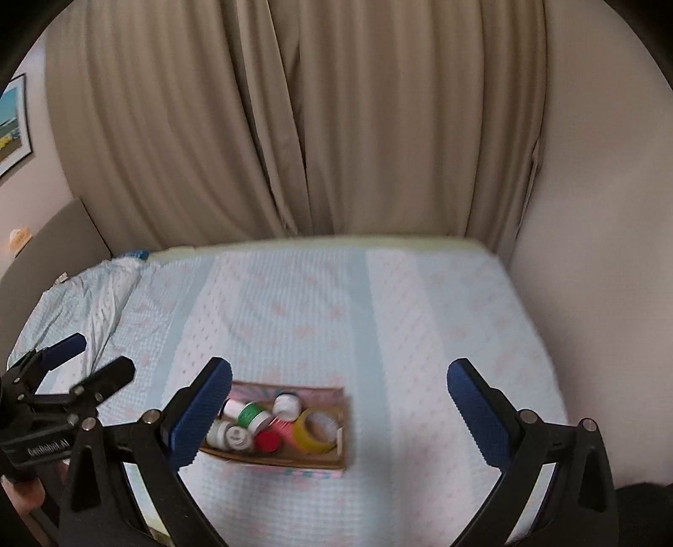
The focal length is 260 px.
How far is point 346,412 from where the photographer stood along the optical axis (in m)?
0.532

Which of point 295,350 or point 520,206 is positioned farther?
point 520,206

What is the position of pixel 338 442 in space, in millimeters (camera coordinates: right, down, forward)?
(-1, 285, 418)

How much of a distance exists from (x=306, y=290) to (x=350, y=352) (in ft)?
0.811

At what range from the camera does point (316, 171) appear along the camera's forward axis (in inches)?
33.84

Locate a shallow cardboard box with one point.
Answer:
(278, 460)

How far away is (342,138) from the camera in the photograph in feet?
2.498

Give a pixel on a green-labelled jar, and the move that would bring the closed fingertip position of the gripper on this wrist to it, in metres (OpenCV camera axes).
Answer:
(250, 415), offset (-0.182, 0.226, 0.337)

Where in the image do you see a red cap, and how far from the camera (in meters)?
[268, 441], 0.450 meters

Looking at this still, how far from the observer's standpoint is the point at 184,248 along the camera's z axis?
39.30 inches

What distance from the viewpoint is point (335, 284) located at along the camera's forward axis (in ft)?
2.619

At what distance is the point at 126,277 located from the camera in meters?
0.811

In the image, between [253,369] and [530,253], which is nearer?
[253,369]

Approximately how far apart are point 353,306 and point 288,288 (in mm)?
212

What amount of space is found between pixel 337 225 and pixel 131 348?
897mm

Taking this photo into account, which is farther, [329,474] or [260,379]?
[260,379]

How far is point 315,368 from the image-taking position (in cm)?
61.0

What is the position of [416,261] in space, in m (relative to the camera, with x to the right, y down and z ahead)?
(0.265, -0.086, 0.856)

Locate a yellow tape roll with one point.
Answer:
(316, 429)

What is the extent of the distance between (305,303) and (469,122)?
799 millimetres

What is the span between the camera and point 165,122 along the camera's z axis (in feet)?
2.045
